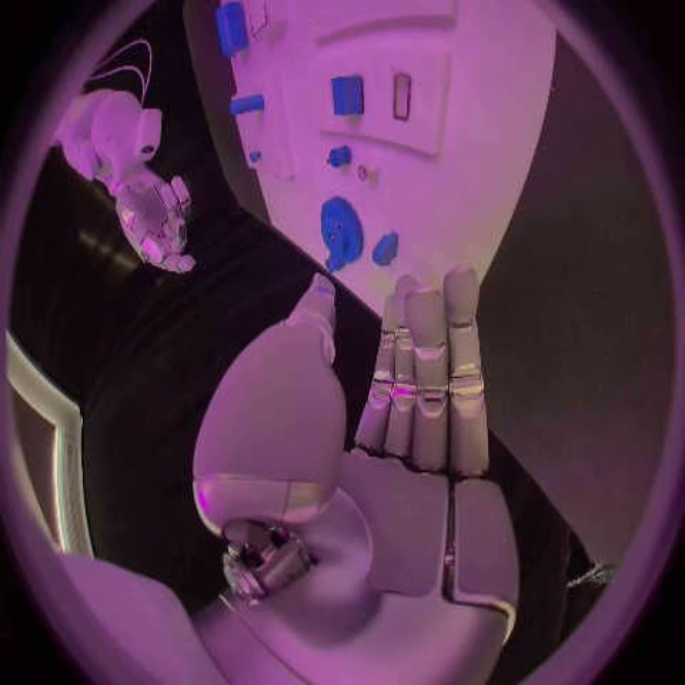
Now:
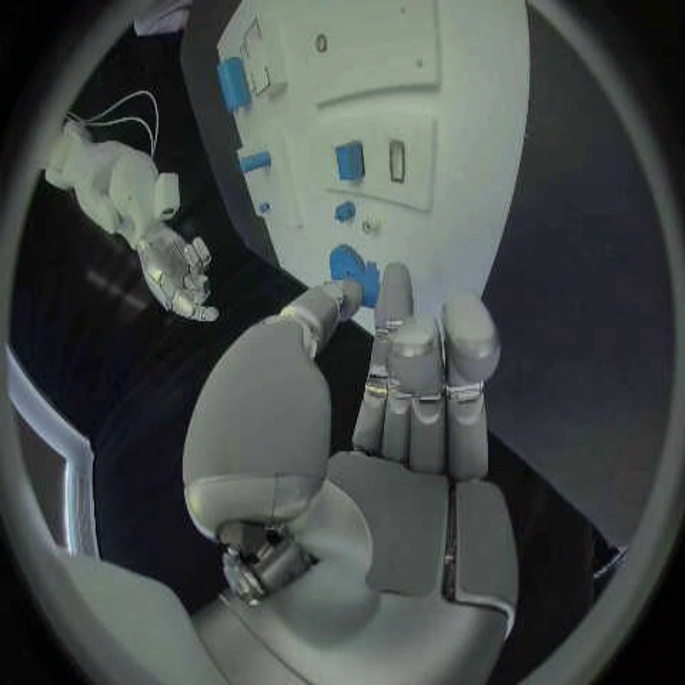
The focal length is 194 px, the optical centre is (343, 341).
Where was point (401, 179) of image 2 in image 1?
[405, 117]
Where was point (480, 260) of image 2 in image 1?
[492, 219]
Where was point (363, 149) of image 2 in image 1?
[363, 83]
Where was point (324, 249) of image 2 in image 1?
[316, 202]
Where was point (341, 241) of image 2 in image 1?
[335, 192]
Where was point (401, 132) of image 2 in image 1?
[409, 65]
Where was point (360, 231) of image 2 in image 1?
[356, 180]
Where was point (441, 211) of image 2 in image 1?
[450, 158]
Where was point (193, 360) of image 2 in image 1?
[180, 321]
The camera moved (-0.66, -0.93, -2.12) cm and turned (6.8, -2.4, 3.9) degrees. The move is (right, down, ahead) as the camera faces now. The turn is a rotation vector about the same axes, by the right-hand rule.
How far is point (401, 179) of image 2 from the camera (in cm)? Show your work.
Match in image 1: (405, 117)
Lens distortion: too large to triangulate
Estimated depth ≈ 11.6 cm
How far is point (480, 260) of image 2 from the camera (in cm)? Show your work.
Match in image 1: (492, 219)
Lens distortion: too large to triangulate
Estimated depth ≈ 11.2 cm
